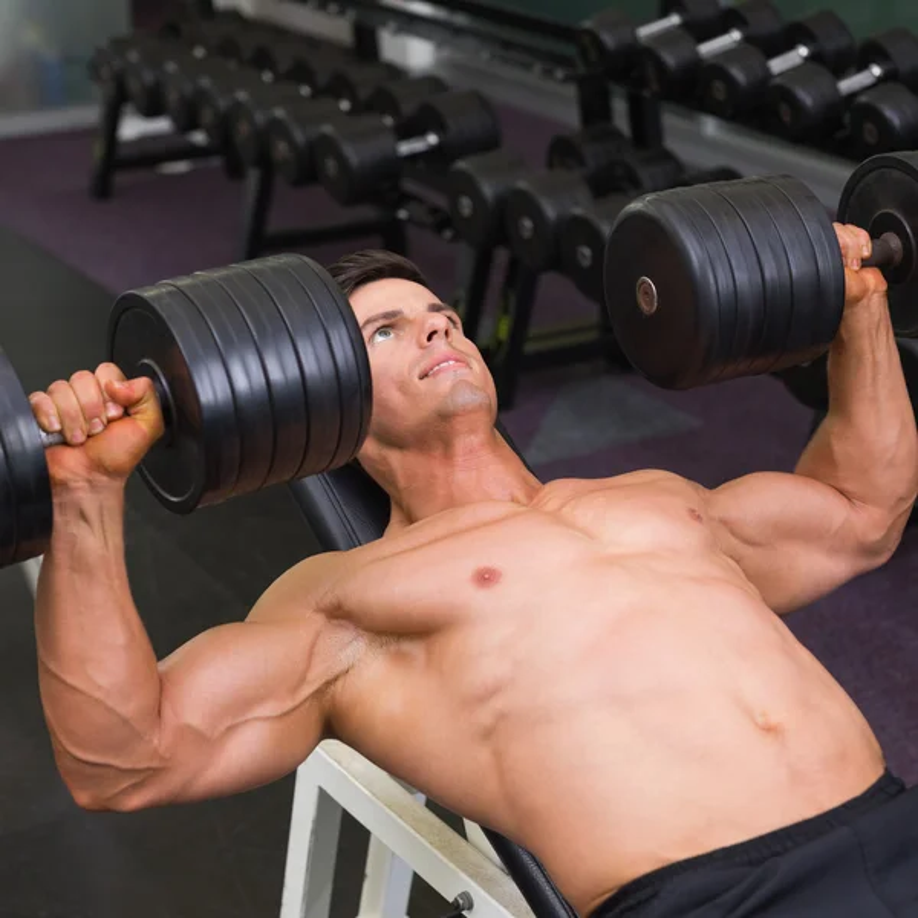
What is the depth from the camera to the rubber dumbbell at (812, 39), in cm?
356.8
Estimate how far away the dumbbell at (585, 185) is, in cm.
328.1
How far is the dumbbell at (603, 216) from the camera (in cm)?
318.0
